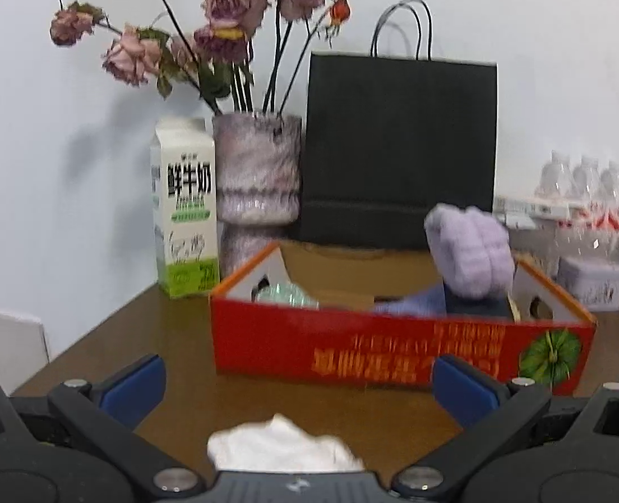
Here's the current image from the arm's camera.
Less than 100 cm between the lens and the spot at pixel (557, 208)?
yes
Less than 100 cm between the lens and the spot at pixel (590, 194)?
yes
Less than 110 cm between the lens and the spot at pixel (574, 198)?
yes
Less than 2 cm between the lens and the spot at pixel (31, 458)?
no
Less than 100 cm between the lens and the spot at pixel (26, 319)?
yes
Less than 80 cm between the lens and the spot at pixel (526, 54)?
yes
